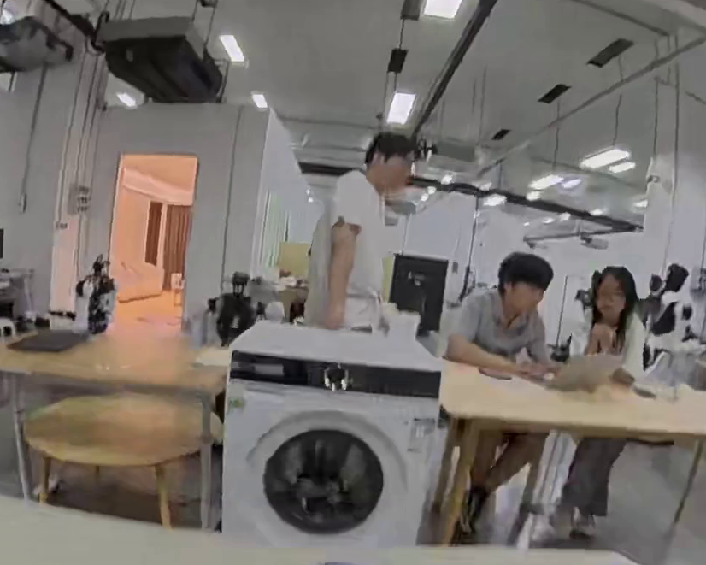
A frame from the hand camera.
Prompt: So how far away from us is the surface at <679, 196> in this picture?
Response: About 5454 mm from the camera.

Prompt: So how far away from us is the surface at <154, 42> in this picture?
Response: About 4534 mm from the camera.

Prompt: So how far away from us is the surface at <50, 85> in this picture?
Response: About 5118 mm from the camera.

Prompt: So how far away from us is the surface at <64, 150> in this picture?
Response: About 5204 mm from the camera.

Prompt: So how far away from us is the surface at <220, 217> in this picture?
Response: About 6067 mm from the camera.

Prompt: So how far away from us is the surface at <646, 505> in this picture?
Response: About 2282 mm from the camera.

